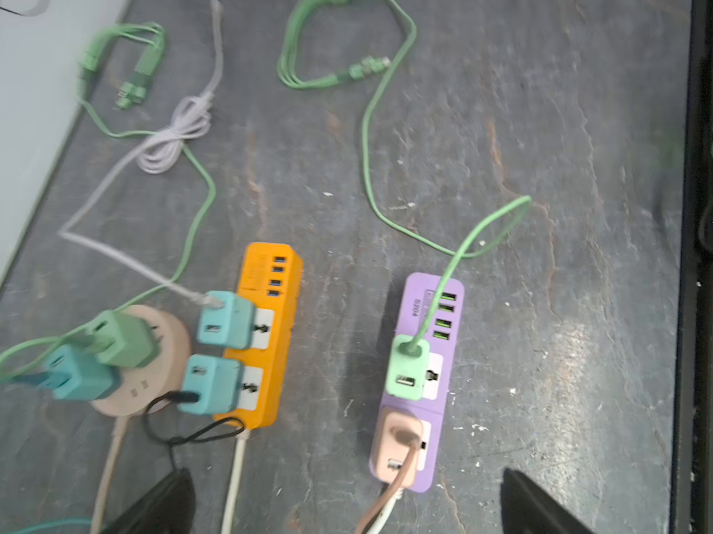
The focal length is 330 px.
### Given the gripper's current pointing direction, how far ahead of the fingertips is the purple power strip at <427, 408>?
I'd say 131 millimetres.

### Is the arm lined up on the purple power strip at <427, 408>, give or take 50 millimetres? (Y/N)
N.

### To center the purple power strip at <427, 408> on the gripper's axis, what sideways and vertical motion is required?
You'd move 65 millimetres right and 101 millimetres down.

